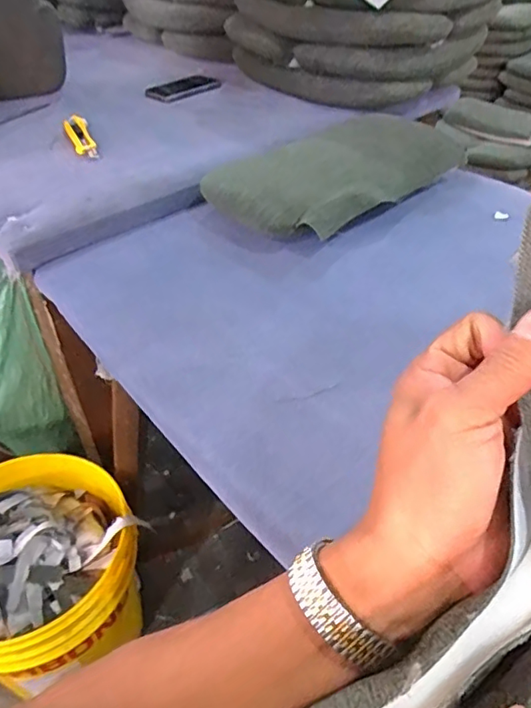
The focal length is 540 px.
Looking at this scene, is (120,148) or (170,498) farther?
(170,498)

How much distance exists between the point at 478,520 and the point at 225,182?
2.135ft

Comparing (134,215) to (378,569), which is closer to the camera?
(378,569)

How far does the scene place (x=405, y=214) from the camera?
0.809 m

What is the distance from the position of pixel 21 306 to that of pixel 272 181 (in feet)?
1.458

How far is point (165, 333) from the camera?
62.9cm

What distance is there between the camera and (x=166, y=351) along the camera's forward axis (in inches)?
23.90

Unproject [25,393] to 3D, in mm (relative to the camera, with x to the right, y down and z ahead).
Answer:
(-440, 73, 991)

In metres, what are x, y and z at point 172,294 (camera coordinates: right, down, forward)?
(-0.117, -0.075, 0.680)

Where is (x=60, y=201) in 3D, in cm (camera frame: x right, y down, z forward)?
(-29.7, -22.0, 78.6)

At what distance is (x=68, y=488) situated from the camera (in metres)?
0.995

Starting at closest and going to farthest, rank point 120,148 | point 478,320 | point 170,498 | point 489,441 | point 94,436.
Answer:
point 489,441 → point 478,320 → point 120,148 → point 94,436 → point 170,498

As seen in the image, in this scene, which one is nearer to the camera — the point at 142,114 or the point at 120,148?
the point at 120,148

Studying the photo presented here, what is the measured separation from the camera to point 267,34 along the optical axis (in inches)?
41.95

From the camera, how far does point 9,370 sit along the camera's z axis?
94.0 cm

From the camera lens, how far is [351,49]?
96.8 cm

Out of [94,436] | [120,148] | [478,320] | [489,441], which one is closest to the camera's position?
[489,441]

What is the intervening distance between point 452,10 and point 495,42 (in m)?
1.570

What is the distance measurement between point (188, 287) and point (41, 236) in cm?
22.9

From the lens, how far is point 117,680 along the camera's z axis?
25.7cm

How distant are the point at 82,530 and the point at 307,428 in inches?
21.24

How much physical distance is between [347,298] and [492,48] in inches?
86.05

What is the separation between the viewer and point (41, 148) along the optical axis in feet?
3.041
